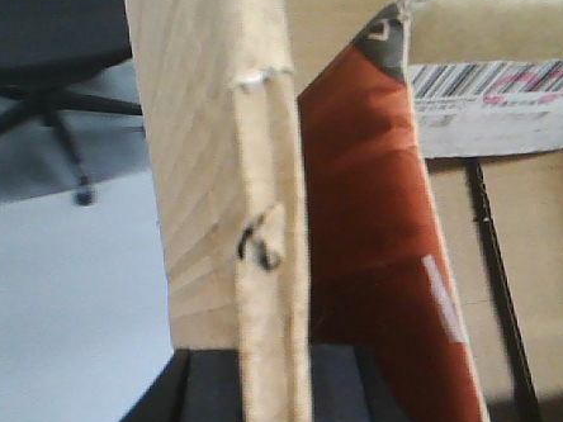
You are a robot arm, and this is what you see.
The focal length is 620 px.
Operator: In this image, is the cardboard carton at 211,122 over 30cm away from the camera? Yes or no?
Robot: no
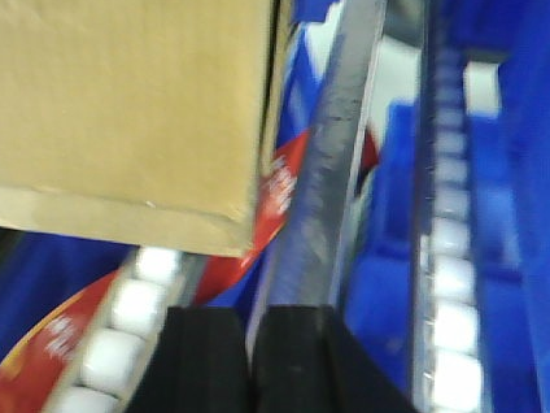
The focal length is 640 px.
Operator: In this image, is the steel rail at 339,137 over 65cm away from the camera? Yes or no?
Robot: no
